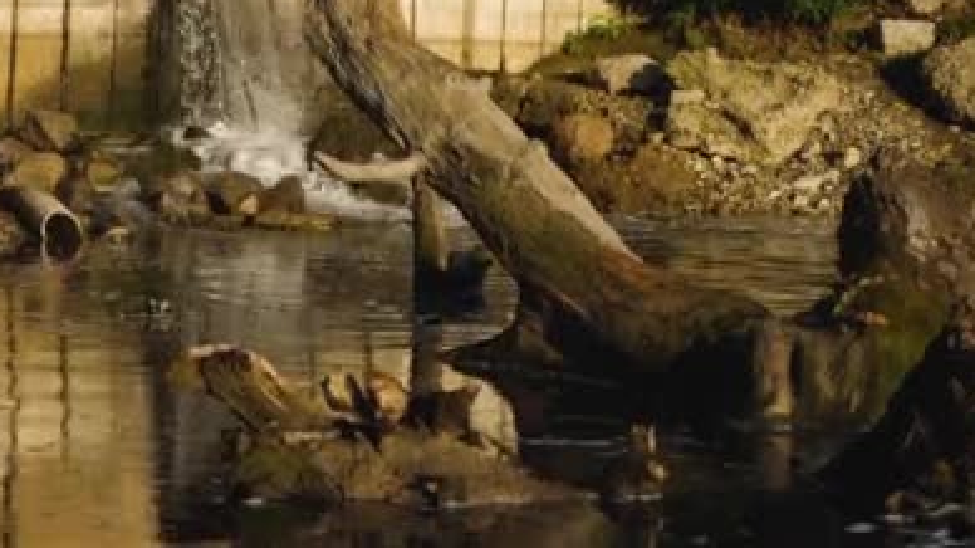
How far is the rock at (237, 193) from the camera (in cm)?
2057.8
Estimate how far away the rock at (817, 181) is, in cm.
2201.6
